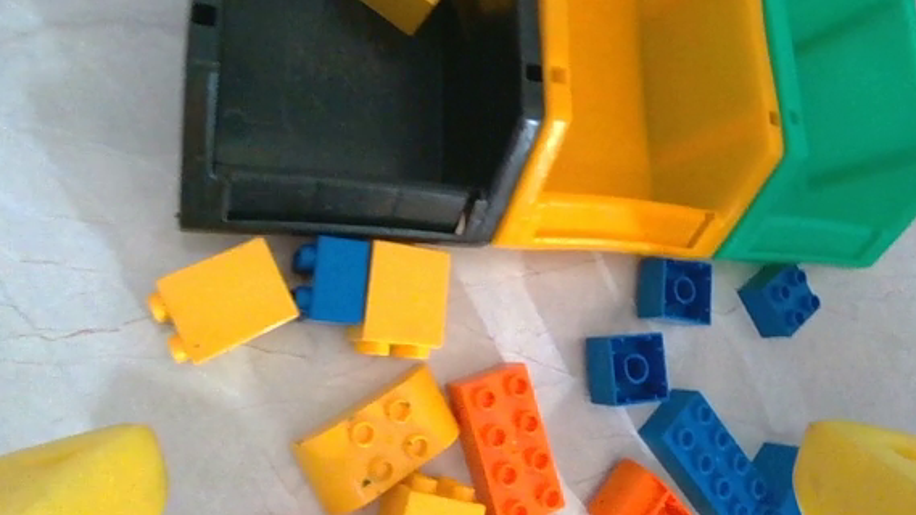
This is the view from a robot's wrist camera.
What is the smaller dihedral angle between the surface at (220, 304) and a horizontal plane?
approx. 1 degree
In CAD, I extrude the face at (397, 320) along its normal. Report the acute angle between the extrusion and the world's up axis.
approx. 1 degree
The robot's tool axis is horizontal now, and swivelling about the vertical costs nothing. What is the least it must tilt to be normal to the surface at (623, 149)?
approx. 90 degrees
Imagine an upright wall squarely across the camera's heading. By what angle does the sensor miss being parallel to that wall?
approx. 66 degrees
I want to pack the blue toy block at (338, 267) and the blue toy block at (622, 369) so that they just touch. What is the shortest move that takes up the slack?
approx. 114 mm
